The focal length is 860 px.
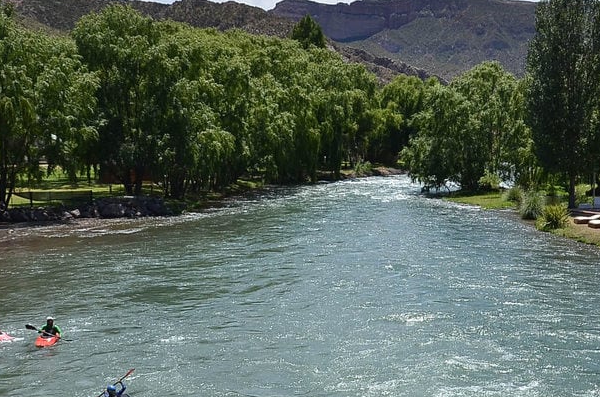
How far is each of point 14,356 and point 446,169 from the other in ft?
180

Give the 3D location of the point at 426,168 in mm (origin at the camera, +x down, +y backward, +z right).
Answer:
(-2679, -76838, 11356)

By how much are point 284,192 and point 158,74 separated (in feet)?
64.5

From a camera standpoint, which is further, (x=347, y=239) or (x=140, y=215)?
(x=140, y=215)

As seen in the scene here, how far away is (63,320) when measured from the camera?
3014 cm

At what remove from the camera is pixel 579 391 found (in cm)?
2104

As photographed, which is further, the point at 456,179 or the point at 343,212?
the point at 456,179

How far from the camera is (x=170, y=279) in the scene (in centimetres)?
3728

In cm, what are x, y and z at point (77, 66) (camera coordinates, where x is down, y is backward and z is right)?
(-881, -6161, -1495)

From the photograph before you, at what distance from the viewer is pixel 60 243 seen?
48544 mm

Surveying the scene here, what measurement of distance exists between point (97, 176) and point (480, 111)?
3446cm

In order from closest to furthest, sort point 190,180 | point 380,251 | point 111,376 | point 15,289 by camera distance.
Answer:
point 111,376
point 15,289
point 380,251
point 190,180

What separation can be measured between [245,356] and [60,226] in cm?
3295

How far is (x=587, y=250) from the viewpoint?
43.9 metres

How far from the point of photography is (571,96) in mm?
60135

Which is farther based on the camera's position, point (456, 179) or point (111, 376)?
point (456, 179)

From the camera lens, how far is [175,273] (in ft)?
127

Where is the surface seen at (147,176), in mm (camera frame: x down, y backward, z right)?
(-1710, -74119, -12598)

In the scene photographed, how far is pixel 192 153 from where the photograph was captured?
62.8m

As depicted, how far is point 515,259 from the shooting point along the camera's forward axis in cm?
4106

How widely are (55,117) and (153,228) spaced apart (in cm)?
900

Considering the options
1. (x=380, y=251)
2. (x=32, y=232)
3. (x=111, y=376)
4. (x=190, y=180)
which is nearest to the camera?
(x=111, y=376)

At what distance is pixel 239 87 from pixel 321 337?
155ft
